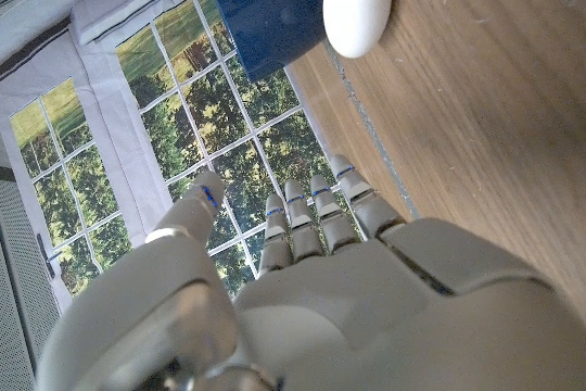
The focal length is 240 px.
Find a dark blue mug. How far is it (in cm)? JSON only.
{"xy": [275, 26], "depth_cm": 21.8}
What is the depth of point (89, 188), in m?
0.659
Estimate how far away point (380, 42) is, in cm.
19.7
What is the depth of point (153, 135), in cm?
63.4
